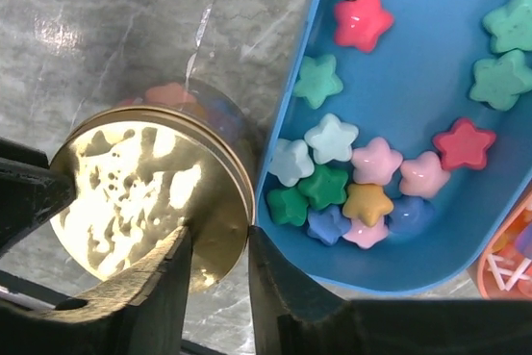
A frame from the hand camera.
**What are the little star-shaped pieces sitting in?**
A blue tray

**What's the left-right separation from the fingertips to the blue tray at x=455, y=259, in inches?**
4.2 inches right

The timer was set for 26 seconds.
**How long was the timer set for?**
26 seconds

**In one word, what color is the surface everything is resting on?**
Gray

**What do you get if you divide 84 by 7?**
12

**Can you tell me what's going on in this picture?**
A dark gripper is positioned over a container with a shiny gold lid. Beside it is a blue tray holding small star-shaped pieces in several colors, and part of an orange container shows at the right edge.

